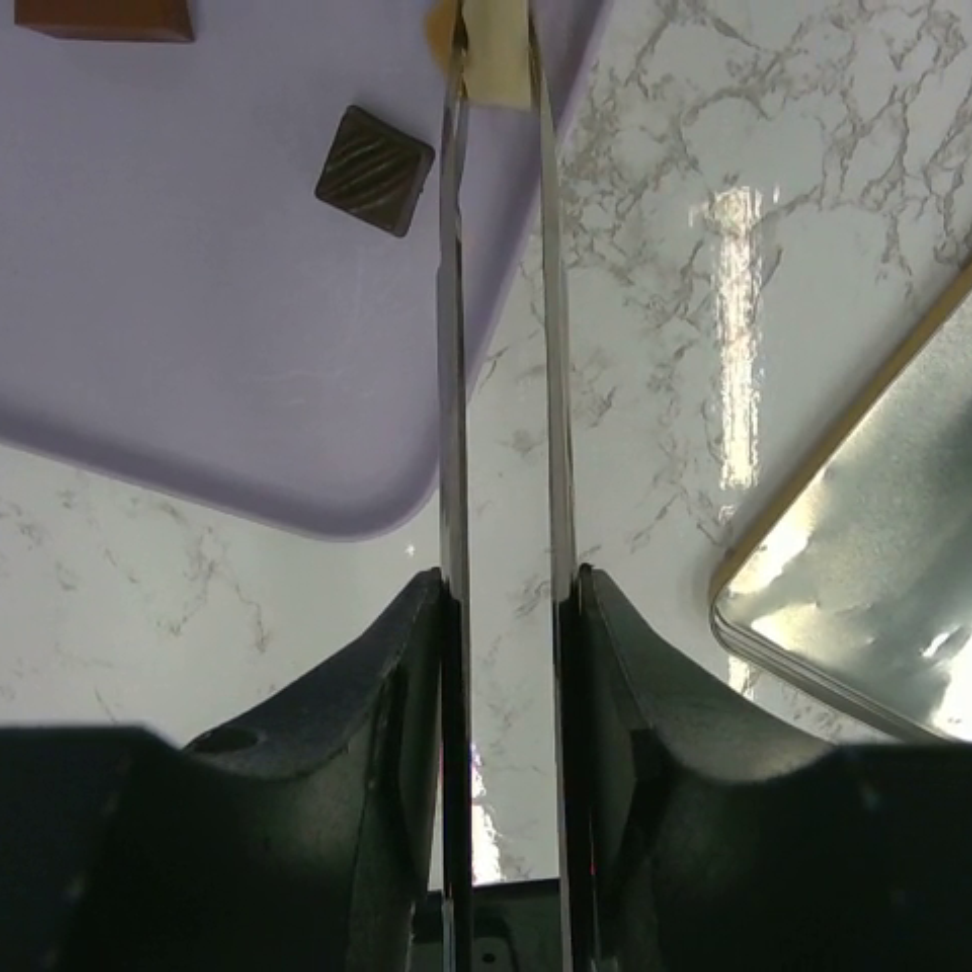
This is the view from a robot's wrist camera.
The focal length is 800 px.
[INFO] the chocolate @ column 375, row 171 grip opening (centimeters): 2.5
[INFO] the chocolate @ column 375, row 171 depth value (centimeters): 21.4
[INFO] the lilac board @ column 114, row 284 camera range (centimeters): 23.4
